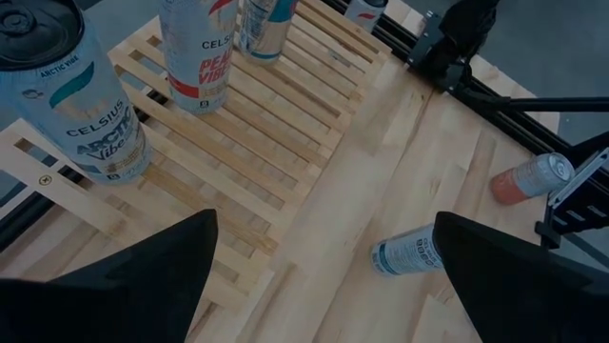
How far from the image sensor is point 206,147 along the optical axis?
30.7 cm

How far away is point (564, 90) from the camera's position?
7.865ft

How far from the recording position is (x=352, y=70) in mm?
406

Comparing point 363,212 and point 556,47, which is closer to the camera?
point 363,212

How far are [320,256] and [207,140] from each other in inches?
10.21

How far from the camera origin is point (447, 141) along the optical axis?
647 mm

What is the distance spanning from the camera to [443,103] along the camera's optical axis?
2.254 ft

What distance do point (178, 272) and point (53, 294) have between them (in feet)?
0.12

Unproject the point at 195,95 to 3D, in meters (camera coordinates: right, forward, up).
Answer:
(-0.104, 0.287, 0.073)

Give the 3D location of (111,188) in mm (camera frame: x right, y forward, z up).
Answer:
(-169, 265, -12)

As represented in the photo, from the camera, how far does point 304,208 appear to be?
19.57 inches

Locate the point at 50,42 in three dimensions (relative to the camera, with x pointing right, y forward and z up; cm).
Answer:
(-11.9, 14.2, 6.1)

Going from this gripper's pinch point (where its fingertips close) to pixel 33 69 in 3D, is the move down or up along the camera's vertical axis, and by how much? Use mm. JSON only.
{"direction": "up", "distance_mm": 66}

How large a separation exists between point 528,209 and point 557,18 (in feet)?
10.51

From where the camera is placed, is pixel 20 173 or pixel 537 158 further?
pixel 537 158

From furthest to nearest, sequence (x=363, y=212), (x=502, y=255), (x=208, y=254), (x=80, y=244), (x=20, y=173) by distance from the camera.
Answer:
(x=363, y=212)
(x=80, y=244)
(x=20, y=173)
(x=208, y=254)
(x=502, y=255)

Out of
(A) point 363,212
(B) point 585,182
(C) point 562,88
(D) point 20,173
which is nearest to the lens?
(D) point 20,173

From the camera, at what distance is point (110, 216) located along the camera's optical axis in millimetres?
260

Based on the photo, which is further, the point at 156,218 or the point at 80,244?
the point at 80,244

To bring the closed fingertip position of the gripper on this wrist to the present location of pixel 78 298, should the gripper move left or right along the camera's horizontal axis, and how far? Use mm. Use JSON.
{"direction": "left", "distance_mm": 46}

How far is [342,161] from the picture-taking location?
0.55 metres

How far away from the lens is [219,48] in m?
0.24

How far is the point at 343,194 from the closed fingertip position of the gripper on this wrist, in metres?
0.42

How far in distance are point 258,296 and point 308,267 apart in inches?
3.34

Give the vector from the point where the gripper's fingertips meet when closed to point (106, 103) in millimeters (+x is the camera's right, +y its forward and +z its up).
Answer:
(-130, 73, 61)

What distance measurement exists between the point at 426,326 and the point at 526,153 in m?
0.49

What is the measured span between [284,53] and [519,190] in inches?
19.73
